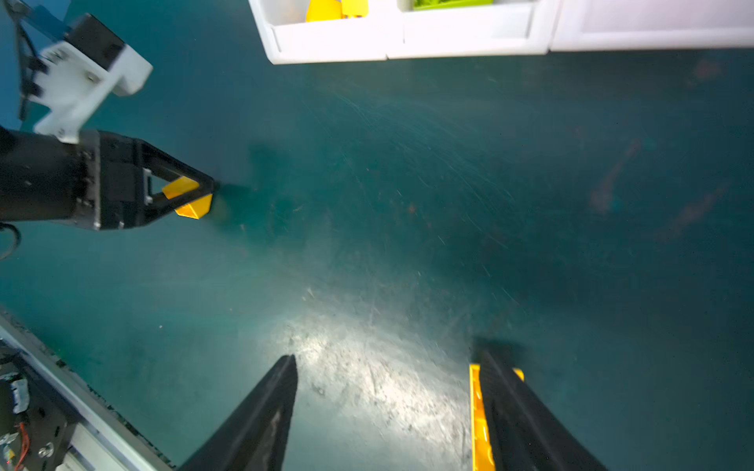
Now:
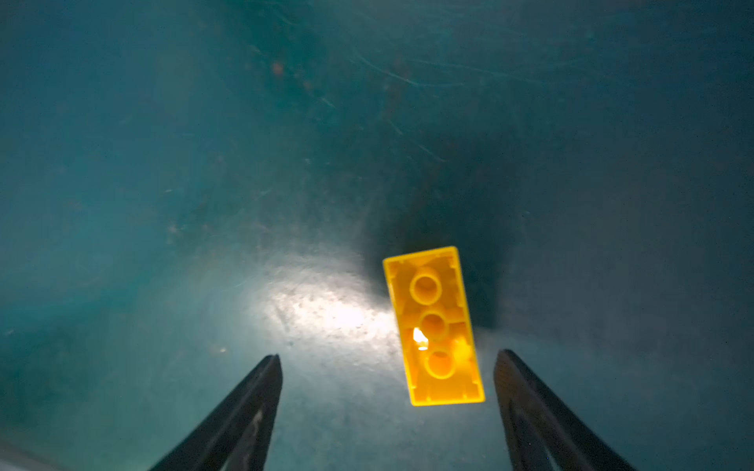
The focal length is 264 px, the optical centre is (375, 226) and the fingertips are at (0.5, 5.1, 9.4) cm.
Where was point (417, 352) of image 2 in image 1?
[482, 442]
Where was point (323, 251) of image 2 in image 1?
[417, 340]
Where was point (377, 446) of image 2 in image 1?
out of view
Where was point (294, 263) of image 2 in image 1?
[393, 342]
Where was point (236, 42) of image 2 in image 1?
[387, 185]
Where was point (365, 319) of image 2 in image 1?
[439, 402]
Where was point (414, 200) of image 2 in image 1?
[491, 324]
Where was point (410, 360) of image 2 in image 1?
[477, 447]
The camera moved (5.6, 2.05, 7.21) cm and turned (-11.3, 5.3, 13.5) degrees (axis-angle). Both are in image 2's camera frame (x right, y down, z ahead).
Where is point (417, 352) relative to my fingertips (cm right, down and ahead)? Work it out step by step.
In image 1: (482, 442)
Lens distortion: small
Without the rotation = (482, 442) rotated by (11.3, -5.3, -13.5) degrees = (479, 339)
Disparity in x = 479 − 417 = 62 px
Pixels from centre = 479 − 375 = 104 px
Depth = (focal length × move right − pixels from centre × move ahead) / disparity = (264 × 5.6 − 104 × 7.21) / 62 = (1478.4 − 749.84) / 62 = 728.56 / 62 = 11.8 cm
Right of the camera ≈ 1.9 cm
Down from the camera ≈ 5.3 cm
From the fingertips = (right, down, depth) − fingertips = (1.9, 5.3, 11.8) − (0.5, 5.1, 9.4) = (1.4, 0.2, 2.4) cm
Would the fingertips close on that exact spot? no
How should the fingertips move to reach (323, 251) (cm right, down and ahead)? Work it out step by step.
In image 1: (417, 340)
Lens distortion: small
Without the rotation = (417, 340) rotated by (11.3, -5.3, -13.5) degrees = (408, 273)
Disparity in x = 408 − 323 = 85 px
Pixels from centre = 408 − 375 = 33 px
Depth = (focal length × move right − pixels from centre × move ahead) / disparity = (264 × 5.6 − 33 × 7.21) / 85 = (1478.4 − 237.93) / 85 = 1240.47 / 85 = 14.6 cm
Right of the camera = (x − centre x) × depth / focal length = (323 − 375) × 14.6 / 264 = -2.9 cm
Down from the camera = (y − centre y) × depth / focal length = (251 − 226) × 14.6 / 264 = 1.4 cm
From the fingertips = (right, down, depth) − fingertips = (-2.9, 1.4, 14.6) − (0.5, 5.1, 9.4) = (-3.4, -3.7, 5.2) cm
Would the fingertips close on that exact spot? no
